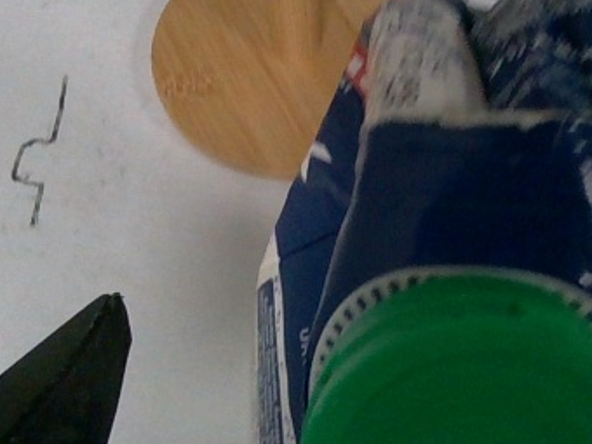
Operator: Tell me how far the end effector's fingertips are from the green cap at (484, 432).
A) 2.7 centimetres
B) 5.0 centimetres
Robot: B)
